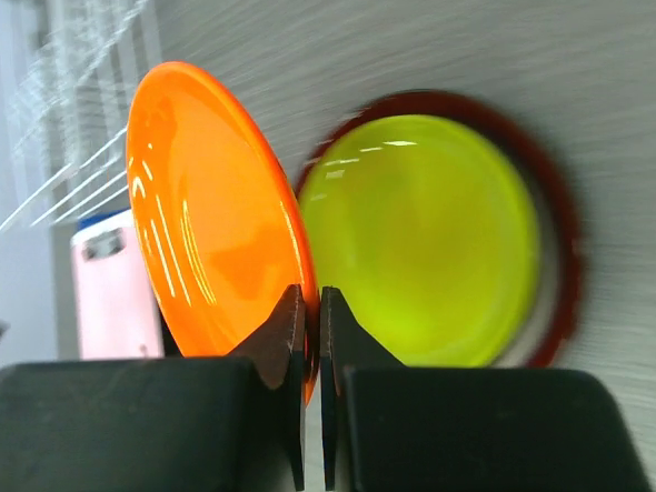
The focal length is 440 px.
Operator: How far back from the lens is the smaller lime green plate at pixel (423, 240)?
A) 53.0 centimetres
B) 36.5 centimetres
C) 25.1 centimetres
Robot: C
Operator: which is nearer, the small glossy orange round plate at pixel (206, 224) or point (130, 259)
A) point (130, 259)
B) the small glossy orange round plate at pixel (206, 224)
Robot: B
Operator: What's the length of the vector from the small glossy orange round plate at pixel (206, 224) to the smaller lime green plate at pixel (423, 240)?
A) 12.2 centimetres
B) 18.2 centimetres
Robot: A
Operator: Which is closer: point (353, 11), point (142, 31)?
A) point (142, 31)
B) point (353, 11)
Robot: B
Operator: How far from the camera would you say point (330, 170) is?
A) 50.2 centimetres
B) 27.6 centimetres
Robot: B
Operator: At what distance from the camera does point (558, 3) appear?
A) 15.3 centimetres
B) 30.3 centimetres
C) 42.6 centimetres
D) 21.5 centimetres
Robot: D
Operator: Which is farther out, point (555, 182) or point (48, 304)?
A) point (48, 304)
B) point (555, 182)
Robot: A
